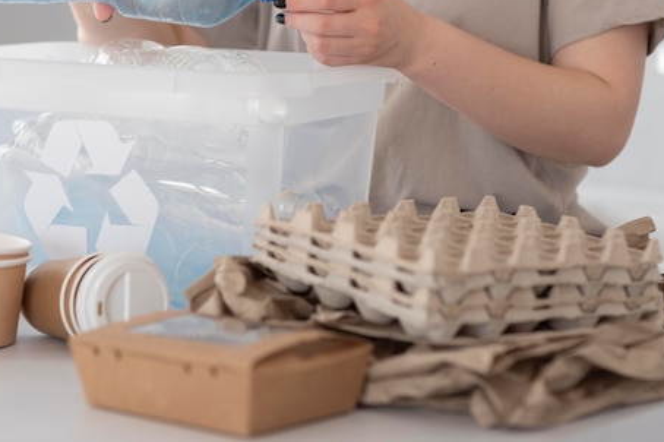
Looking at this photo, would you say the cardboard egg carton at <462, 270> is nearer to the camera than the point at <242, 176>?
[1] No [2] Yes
[2] Yes
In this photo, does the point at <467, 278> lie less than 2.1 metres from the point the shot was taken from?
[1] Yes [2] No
[1] Yes
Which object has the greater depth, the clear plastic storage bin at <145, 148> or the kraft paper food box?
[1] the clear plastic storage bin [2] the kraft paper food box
[1] the clear plastic storage bin
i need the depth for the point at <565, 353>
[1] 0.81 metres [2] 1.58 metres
[2] 1.58 metres
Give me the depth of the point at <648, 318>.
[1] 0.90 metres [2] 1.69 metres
[2] 1.69 metres
